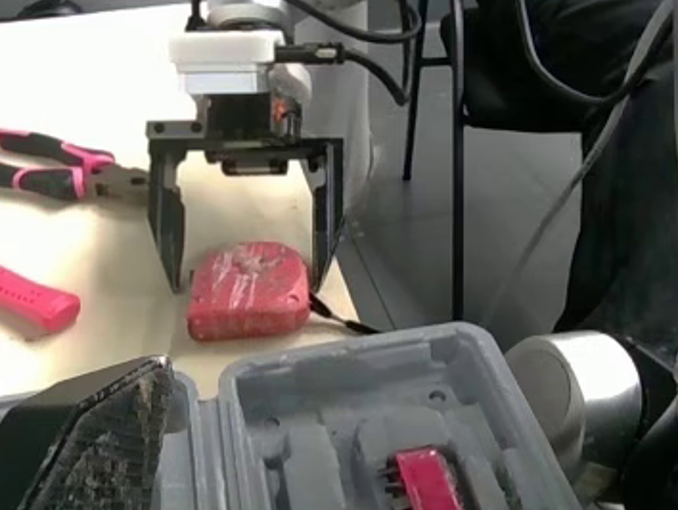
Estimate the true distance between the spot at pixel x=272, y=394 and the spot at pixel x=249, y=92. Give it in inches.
roughly 5.5 in
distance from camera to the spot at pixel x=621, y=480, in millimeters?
roughly 374 mm
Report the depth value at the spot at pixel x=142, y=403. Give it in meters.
roughly 0.094 m
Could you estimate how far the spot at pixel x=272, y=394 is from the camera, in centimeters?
roughly 30.6 cm
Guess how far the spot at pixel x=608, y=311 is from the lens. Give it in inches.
roughly 33.9 in
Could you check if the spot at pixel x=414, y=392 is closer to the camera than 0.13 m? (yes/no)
no
